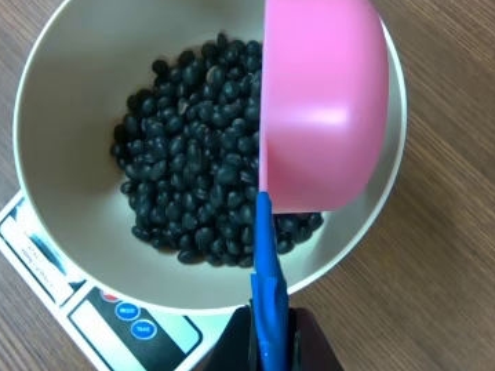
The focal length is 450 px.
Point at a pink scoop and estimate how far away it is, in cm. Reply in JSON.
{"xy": [320, 98], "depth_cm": 12.4}
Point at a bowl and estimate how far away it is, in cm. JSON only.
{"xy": [58, 83], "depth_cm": 21.1}
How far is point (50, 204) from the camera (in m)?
0.194
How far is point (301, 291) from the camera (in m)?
0.268
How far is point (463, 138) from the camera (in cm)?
27.5
